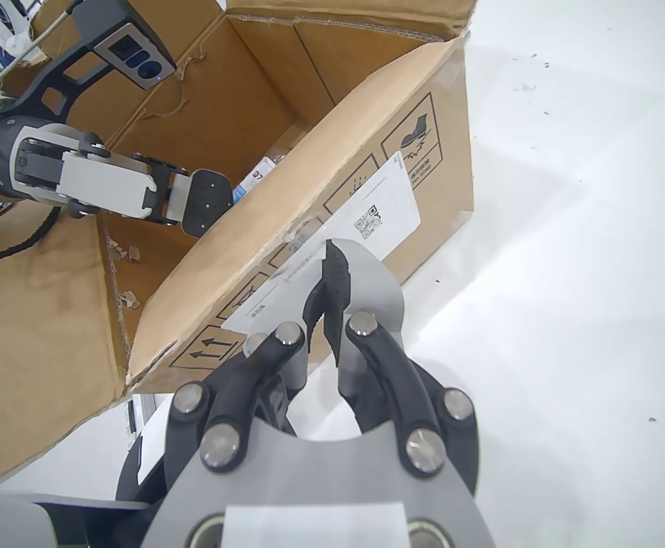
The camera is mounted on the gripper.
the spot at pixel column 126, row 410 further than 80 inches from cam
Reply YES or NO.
NO
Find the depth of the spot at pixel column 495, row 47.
about 11.0 inches
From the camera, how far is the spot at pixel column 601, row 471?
about 6.2 inches
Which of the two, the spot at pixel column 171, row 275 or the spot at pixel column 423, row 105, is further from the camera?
the spot at pixel column 171, row 275
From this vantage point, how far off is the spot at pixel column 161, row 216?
about 8.6 inches
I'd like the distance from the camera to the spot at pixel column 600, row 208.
about 7.7 inches
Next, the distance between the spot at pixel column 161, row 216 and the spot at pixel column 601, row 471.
about 14.3 inches
